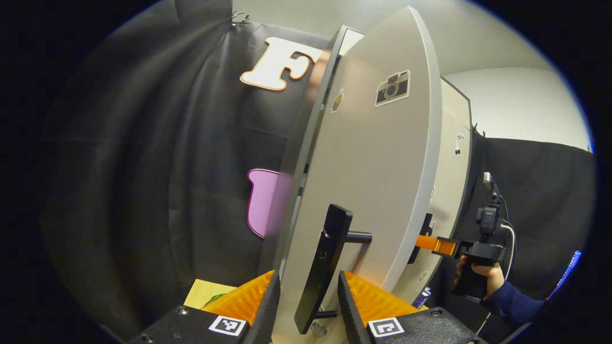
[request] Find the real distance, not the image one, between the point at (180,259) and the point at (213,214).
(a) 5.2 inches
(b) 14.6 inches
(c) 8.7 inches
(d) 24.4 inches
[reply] c
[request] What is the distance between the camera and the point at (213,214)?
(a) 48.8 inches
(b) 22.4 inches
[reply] b
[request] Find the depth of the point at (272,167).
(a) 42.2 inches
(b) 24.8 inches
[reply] b
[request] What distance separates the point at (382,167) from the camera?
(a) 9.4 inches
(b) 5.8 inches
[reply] b
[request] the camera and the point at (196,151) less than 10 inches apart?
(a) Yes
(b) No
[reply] b
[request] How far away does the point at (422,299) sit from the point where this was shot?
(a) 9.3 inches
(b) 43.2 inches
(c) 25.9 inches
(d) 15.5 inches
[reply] d
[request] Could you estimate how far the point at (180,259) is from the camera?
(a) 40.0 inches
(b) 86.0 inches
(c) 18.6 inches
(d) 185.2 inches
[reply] c
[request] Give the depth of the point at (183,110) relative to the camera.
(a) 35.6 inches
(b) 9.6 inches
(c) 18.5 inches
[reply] c
